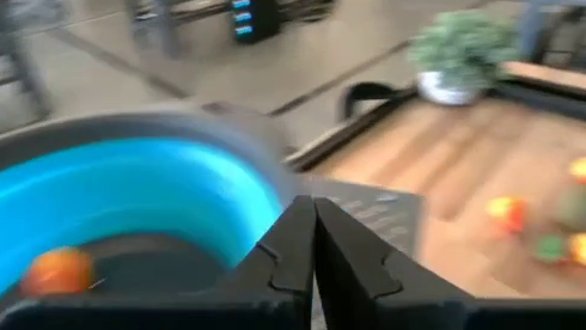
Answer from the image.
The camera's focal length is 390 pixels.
Tell me how far into the scene the point at 124,327 sits, measured from the camera. Use millimetres. A rough figure will do.
34 millimeters
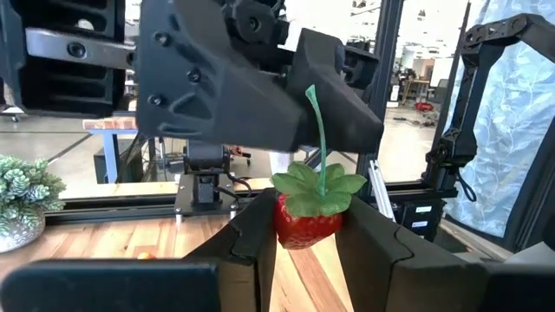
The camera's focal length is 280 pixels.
Tell me how far into the scene the point at 511,144 sits, measured from the camera. Use millimetres. A rough figure will do.
1842 millimeters
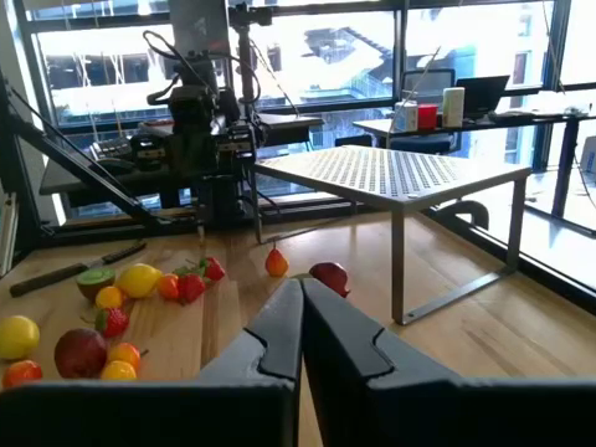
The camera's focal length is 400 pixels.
Tell me how far into the scene the point at 571,112 sits, measured from the camera. Use millimetres. A rough figure will do.
2546 millimeters
